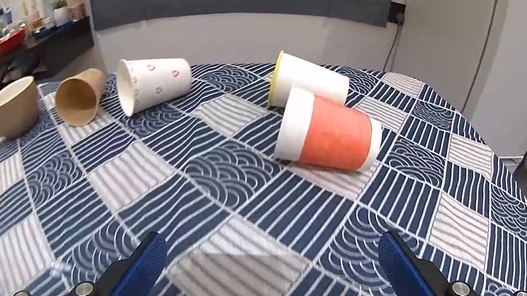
To drag the orange-banded paper cup seen at x=323, y=133 away from the white cup seen at x=149, y=82, should I pull it rightward in the picture? Yes
If I tell you to grab whichever is farther left in the image, which do you take, the orange-banded paper cup seen at x=323, y=133 or the white cup seen at x=149, y=82? The white cup
Which has less clearance from the photo's top edge, the white cup seen at x=149, y=82 or the orange-banded paper cup seen at x=323, y=133? The white cup
With scissors working up from the picture's bottom, which of the orange-banded paper cup seen at x=323, y=133 or the white cup seen at x=149, y=82 do they reach first? The orange-banded paper cup
